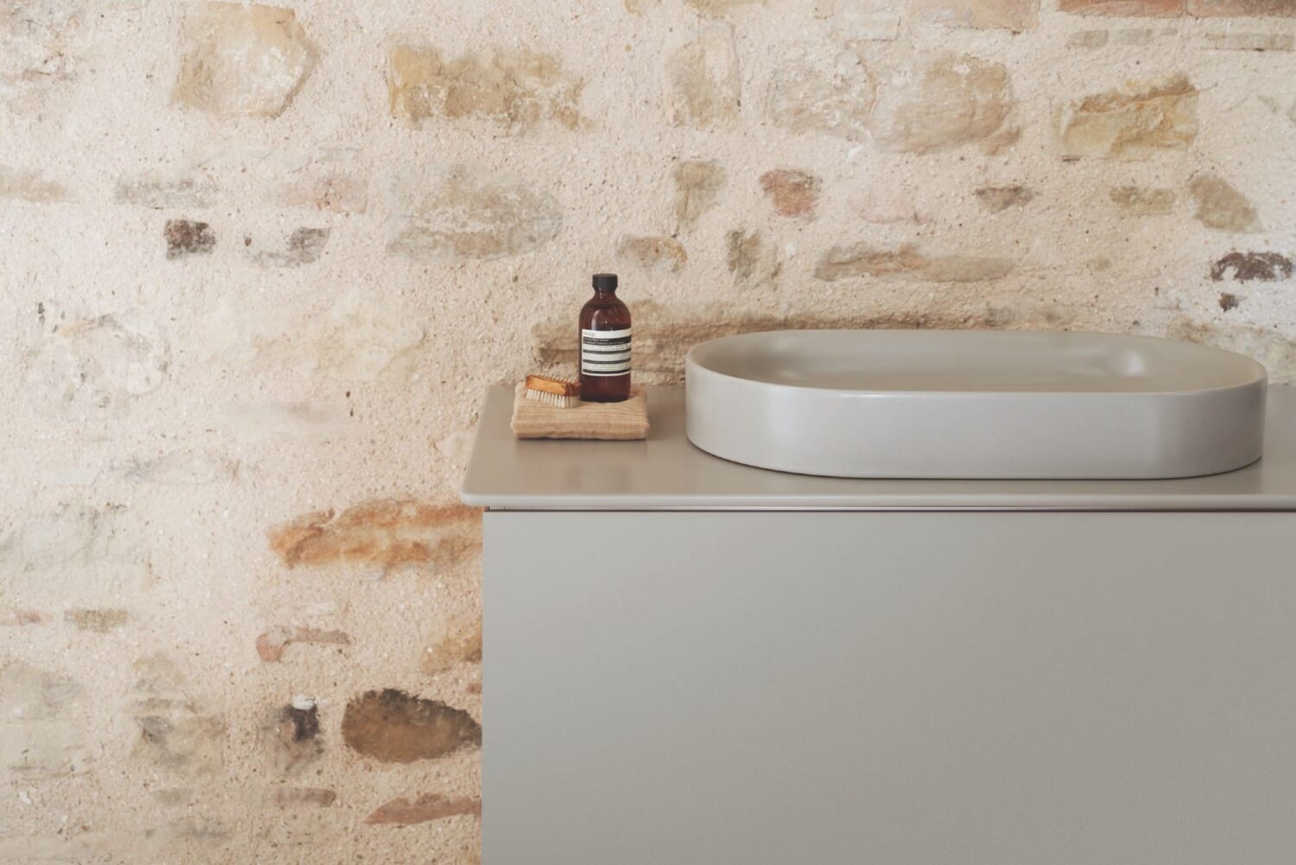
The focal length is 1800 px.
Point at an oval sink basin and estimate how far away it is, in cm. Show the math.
Pixel: (972, 404)
Edges: (689, 397), (1264, 409)
Size in the image = √((1264 - 689)² + (409 - 397)²) = 575 px
Real size ≈ 62.3 cm
Depth = focal length × real size / size in the image = 1800 × 62.3 / 575 = 195.0 cm
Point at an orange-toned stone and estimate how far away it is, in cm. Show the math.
Pixel: (381, 536)
Edges: (270, 541), (479, 528)
Size in the image = √((479 - 270)² + (541 - 528)²) = 209 px
Real size ≈ 27.5 cm
Depth = focal length × real size / size in the image = 1800 × 27.5 / 209 = 236.8 cm
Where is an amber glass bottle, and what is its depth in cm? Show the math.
Pixel: (604, 344)
Edges: (604, 274), (604, 401)
Size in the image = 401 - 274 = 127 px
Real size ≈ 15.0 cm
Depth = focal length × real size / size in the image = 1800 × 15.0 / 127 = 212.6 cm
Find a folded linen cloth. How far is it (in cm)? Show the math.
Pixel: (581, 417)
Edges: (513, 417), (647, 419)
Size in the image = √((647 - 513)² + (419 - 417)²) = 134 px
Real size ≈ 15.3 cm
Depth = focal length × real size / size in the image = 1800 × 15.3 / 134 = 205.5 cm
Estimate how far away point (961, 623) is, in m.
1.901
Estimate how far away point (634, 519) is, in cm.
189.0
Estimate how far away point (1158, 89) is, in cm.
228.6
